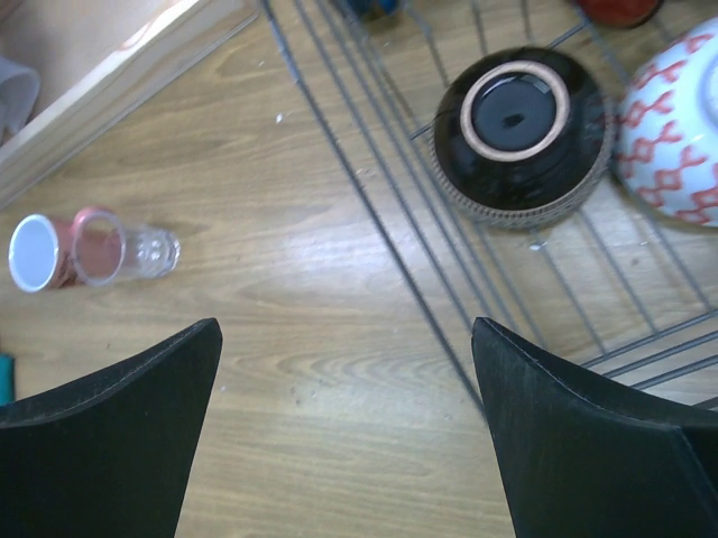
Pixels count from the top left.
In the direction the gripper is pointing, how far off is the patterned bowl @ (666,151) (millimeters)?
109
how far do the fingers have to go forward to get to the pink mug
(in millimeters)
197
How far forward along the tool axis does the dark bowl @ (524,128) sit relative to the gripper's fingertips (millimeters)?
124
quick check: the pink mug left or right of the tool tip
left
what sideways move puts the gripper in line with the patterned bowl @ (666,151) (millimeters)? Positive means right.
164
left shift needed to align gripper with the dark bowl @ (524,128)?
no
